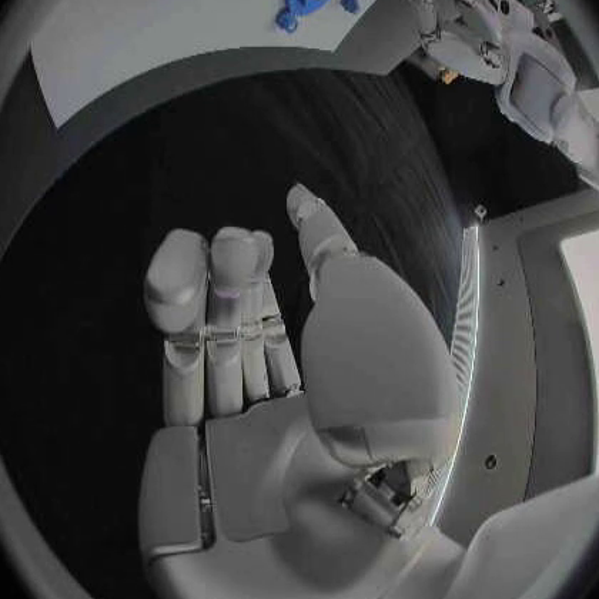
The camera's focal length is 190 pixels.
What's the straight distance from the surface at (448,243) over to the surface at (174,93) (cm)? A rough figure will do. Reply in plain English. I get 252 cm.
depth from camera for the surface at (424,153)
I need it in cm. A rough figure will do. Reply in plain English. Maybe 151 cm.
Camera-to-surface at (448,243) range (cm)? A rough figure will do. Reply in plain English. I'd say 180 cm.
